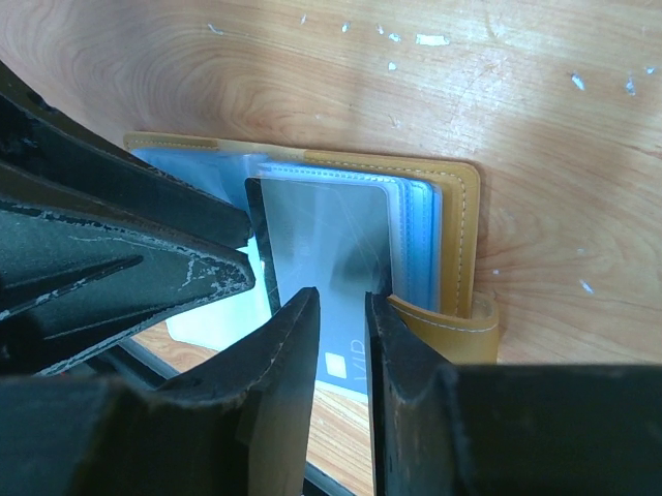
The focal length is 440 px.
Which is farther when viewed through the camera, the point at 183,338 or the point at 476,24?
the point at 183,338

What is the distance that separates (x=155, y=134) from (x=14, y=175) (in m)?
0.08

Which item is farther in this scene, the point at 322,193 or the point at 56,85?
the point at 56,85

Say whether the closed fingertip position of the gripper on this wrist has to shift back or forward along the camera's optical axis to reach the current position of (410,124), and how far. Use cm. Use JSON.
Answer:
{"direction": "back", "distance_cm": 2.2}

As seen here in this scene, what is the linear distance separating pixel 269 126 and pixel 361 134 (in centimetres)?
3.7

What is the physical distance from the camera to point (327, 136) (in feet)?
0.47

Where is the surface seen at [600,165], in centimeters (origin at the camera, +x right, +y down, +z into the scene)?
(6.6, -2.0, 10.3)

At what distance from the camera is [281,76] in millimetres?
146

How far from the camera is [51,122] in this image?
0.14 meters

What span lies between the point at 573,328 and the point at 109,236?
0.14 m

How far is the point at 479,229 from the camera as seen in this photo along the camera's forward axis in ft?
0.42

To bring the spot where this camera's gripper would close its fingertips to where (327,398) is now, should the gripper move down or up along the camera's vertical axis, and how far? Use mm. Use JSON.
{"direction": "down", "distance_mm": 51}

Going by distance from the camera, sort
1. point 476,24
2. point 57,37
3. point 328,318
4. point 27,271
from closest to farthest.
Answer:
1. point 476,24
2. point 27,271
3. point 328,318
4. point 57,37

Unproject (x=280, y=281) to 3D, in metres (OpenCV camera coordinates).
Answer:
(-0.018, 0.013, 0.169)

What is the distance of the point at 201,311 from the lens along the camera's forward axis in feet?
0.66

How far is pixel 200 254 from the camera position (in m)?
0.14

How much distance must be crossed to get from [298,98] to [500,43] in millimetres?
65

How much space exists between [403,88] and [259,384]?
9.0 cm

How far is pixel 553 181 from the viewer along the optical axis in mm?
111

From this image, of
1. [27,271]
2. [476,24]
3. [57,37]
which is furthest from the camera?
[57,37]

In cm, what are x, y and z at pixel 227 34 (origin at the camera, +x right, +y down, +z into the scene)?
(-3.5, -7.2, 15.1)

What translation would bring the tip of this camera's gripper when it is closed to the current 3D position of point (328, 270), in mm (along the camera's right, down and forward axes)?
(-4, -9, 5)

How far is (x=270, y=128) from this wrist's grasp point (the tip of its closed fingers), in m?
0.06

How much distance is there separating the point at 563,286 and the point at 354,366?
81mm

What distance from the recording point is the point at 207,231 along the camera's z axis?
0.16 metres

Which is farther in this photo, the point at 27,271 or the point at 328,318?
the point at 328,318

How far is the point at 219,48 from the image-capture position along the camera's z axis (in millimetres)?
155
